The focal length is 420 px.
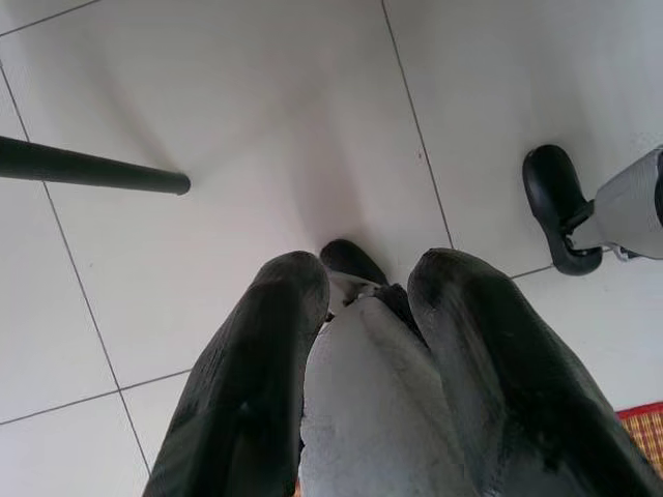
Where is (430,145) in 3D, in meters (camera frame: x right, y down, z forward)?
(0.142, -0.152, 0.631)

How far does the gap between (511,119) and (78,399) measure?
825 millimetres

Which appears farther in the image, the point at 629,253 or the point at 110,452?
the point at 110,452

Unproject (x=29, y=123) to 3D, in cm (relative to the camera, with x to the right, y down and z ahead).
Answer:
(-48.8, -19.9, 67.5)

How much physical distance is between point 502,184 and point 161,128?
528 mm

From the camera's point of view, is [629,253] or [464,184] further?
[464,184]

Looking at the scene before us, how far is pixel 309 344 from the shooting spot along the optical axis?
0.274 feet

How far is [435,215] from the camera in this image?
643 millimetres

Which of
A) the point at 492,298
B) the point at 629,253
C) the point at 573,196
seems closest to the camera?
the point at 492,298

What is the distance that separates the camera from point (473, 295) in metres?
0.074

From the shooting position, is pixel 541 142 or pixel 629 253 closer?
pixel 629 253

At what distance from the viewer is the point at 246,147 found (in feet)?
2.122

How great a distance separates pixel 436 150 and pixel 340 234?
19.1 centimetres

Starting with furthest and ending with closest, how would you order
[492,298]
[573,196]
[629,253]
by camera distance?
[573,196]
[629,253]
[492,298]

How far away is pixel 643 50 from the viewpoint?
0.604 m

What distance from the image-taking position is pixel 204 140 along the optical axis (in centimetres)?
65.0

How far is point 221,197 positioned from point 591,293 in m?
0.589

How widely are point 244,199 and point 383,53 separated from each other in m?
0.301

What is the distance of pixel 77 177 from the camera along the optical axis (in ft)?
1.292

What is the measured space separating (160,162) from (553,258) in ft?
2.036

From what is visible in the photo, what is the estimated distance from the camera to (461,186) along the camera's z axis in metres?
0.634

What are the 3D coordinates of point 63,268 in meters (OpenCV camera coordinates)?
(-0.437, 0.034, 0.680)

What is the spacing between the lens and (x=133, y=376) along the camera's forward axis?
70.0 centimetres
